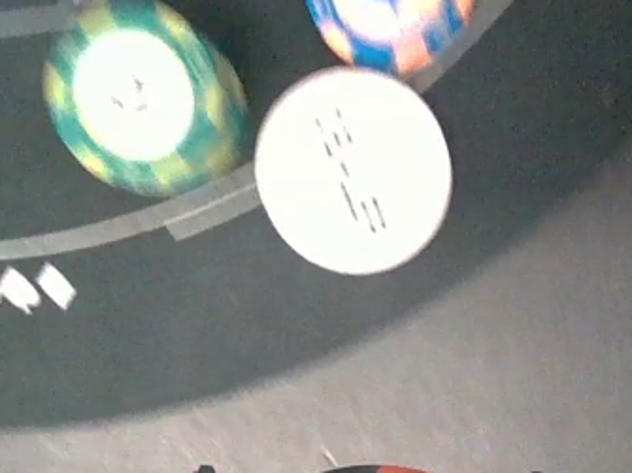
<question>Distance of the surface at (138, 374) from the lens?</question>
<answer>around 20.0 centimeters</answer>
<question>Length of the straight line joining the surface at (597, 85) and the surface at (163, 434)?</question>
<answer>around 14.4 centimeters</answer>
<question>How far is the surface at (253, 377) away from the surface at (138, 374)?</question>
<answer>around 3.1 centimeters</answer>
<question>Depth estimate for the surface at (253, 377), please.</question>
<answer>around 19.5 centimeters</answer>
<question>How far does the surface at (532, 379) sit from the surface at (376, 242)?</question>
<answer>around 5.4 centimeters</answer>
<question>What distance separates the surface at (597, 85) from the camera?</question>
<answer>around 17.5 centimeters</answer>
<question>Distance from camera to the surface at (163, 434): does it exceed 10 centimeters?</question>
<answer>yes</answer>
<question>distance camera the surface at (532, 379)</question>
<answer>around 18.7 centimeters</answer>
